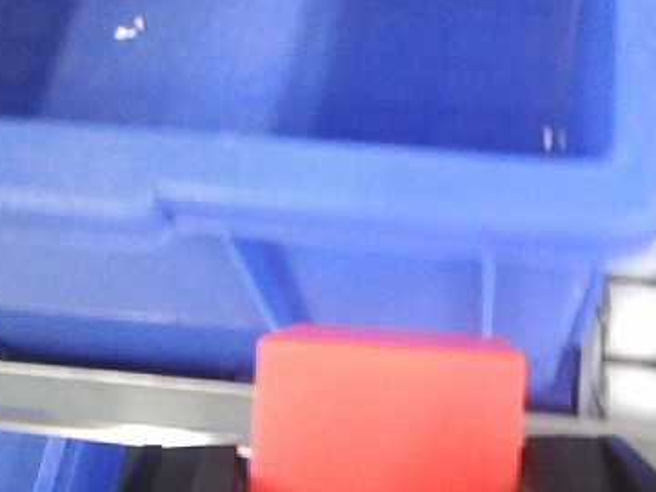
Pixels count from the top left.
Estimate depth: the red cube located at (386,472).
Estimated at 10.9 cm.

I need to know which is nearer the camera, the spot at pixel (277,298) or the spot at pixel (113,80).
The spot at pixel (277,298) is in front.

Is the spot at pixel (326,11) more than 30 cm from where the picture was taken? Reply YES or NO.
YES

